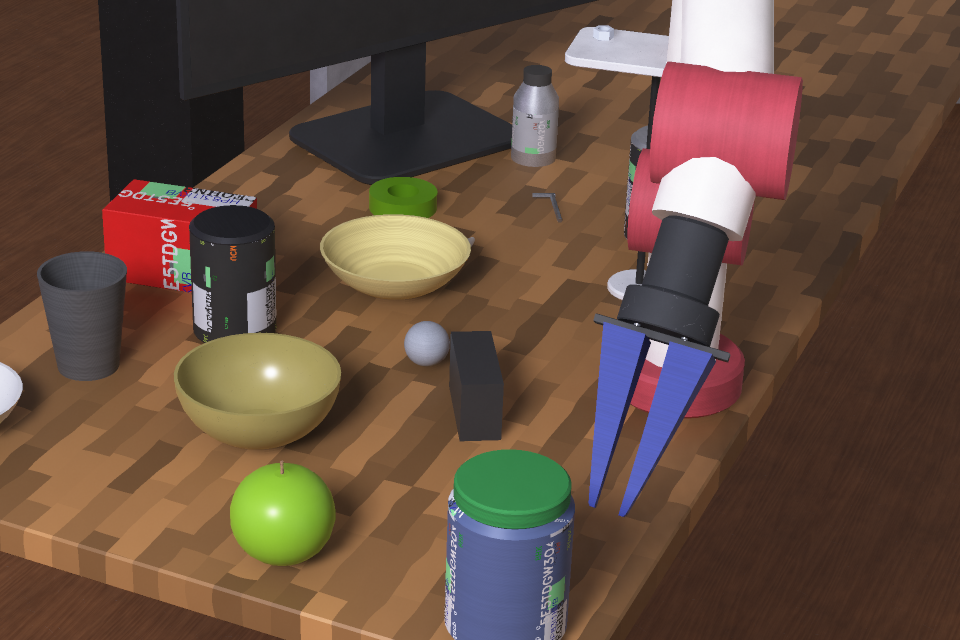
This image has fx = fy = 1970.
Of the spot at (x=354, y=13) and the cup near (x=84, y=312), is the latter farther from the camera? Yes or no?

no

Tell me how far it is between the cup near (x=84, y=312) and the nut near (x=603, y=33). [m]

0.52 m

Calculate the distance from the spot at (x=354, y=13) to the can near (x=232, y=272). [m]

0.45 m

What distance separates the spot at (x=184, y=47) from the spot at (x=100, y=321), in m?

0.38 m

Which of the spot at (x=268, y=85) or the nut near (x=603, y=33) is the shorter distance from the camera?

the nut near (x=603, y=33)

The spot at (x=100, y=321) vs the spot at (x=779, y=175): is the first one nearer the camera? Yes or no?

no

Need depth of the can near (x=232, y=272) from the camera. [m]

1.70 m

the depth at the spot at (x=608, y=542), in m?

1.50 m

